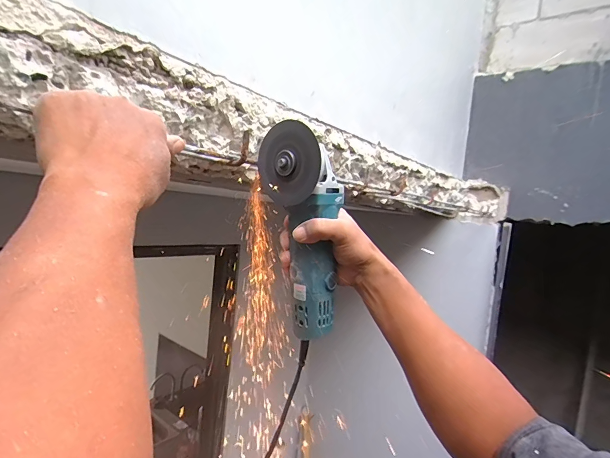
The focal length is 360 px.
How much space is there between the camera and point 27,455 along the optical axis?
0.311 ft

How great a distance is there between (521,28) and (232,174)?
2038 mm

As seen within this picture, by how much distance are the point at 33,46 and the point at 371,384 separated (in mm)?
2048

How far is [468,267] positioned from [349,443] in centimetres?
123.2

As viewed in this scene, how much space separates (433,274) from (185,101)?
1.622 meters

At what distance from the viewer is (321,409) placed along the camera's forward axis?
212.5cm

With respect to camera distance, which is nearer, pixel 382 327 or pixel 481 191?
pixel 382 327

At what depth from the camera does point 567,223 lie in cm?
148.5

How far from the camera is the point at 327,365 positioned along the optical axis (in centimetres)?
209.0

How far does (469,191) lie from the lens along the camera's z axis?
1.661 meters

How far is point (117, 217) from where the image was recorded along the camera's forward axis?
0.213 metres

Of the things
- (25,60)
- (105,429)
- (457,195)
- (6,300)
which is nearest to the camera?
(105,429)

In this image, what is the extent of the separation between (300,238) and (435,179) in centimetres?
112.2

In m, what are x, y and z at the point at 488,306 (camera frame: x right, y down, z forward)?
(0.875, 0.369, 1.721)

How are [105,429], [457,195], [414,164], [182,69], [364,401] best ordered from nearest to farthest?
[105,429] → [182,69] → [414,164] → [457,195] → [364,401]

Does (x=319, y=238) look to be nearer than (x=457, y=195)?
Yes

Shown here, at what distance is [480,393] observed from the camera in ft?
1.261

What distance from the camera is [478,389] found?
15.18 inches

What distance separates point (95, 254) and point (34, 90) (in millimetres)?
327

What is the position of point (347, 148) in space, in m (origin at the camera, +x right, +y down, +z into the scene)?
(0.106, -0.198, 0.889)

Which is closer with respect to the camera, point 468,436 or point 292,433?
point 468,436

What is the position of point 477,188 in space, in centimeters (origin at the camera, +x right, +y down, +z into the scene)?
(78.8, -18.7, 164.5)

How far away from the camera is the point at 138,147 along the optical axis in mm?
281
